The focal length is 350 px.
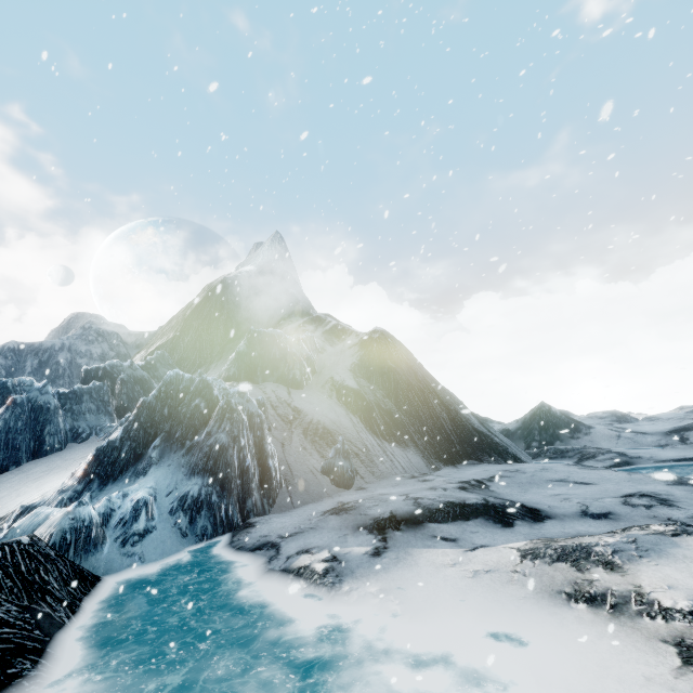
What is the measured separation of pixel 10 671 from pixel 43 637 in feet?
2.88

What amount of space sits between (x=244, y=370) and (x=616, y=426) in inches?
1285

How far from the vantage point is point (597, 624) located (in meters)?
4.45

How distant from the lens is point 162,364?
3188cm

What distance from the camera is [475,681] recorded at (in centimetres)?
392

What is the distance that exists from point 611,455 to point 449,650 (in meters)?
19.7

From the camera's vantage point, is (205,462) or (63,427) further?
(63,427)

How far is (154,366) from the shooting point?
30953mm

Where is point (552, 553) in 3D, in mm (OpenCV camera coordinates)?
(3681, 3700, 6184)

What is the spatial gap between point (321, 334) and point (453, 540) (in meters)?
24.9

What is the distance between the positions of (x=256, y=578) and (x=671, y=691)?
20.7 feet

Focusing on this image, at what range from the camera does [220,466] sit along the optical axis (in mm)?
12109

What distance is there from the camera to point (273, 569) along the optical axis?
23.8 ft

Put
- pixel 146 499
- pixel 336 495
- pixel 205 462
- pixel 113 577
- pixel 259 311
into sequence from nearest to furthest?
pixel 113 577 → pixel 146 499 → pixel 205 462 → pixel 336 495 → pixel 259 311

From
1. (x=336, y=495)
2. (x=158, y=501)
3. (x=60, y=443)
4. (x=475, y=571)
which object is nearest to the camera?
(x=475, y=571)

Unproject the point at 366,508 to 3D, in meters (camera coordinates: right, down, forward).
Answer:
(0.58, 4.70, 10.06)

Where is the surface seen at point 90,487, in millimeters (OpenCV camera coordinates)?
(-8320, 4591, 11258)

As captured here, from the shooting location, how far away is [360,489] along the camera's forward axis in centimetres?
1407

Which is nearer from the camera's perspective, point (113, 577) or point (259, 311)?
point (113, 577)

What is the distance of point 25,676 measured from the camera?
14.2ft

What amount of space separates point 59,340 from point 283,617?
79.9 meters

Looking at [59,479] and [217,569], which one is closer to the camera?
[217,569]

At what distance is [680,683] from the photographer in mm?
3371
